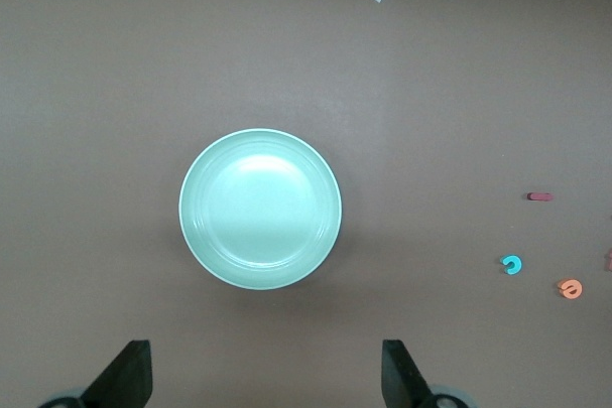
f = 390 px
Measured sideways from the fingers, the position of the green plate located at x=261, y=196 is 2.9cm to the left.
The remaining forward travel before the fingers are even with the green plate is 33.5cm.
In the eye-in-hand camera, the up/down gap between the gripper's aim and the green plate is 3.8cm up.
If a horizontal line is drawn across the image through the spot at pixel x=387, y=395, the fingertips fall above it.
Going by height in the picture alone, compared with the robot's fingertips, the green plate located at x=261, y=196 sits higher.
